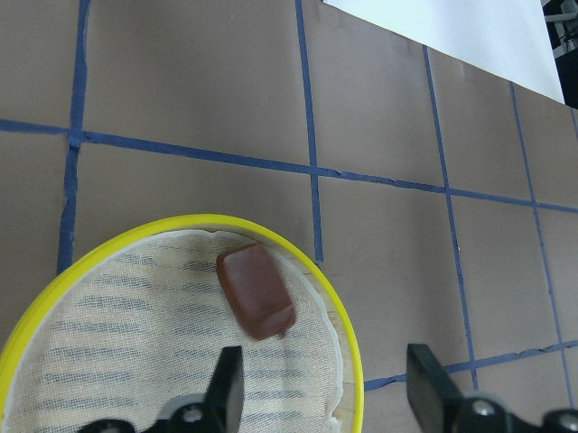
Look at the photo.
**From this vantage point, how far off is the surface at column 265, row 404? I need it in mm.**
approximately 288 millimeters

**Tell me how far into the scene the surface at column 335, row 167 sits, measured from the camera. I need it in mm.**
approximately 493 millimeters

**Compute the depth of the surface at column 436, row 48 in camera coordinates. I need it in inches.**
approximately 27 inches

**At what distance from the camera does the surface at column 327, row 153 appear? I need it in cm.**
approximately 49 centimeters

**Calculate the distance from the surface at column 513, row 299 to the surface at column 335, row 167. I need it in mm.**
approximately 362 millimeters

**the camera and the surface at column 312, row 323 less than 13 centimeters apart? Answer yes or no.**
no

